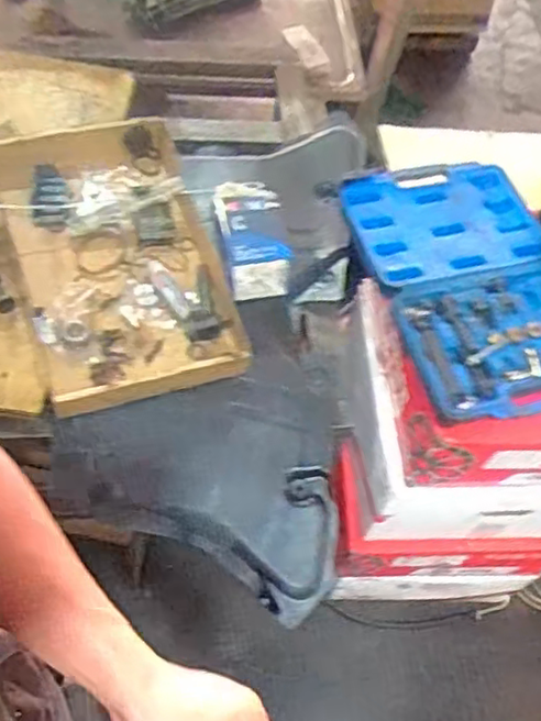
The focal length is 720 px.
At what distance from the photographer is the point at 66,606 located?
478mm

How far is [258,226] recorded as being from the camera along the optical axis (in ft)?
4.162

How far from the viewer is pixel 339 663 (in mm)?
1536

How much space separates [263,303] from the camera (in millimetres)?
1277

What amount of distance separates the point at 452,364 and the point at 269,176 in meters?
0.635

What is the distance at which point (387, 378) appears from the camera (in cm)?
121.5

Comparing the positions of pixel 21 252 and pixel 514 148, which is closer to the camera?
pixel 21 252

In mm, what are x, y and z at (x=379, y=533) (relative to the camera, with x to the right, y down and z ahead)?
(198, 313, 1275)

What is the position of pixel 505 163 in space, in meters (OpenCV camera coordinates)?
(0.451, -0.372, 1.454)

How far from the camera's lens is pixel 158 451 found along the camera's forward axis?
3.746ft

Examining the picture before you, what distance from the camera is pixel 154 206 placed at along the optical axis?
1.335m

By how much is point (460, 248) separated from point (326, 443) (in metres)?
0.369

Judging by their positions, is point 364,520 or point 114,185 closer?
point 364,520

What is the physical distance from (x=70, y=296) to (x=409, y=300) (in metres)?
0.539

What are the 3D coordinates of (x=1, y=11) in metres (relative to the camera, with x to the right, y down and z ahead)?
(-0.748, -0.958, 2.167)

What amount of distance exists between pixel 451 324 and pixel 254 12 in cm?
134.8

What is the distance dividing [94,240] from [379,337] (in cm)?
52.8

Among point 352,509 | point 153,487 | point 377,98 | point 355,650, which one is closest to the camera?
point 153,487

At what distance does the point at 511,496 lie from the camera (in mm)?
1182

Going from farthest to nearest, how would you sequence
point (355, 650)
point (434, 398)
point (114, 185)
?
point (355, 650), point (114, 185), point (434, 398)

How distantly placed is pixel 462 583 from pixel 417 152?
886 millimetres

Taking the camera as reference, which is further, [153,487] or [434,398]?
[153,487]

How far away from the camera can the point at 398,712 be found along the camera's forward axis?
151.0cm
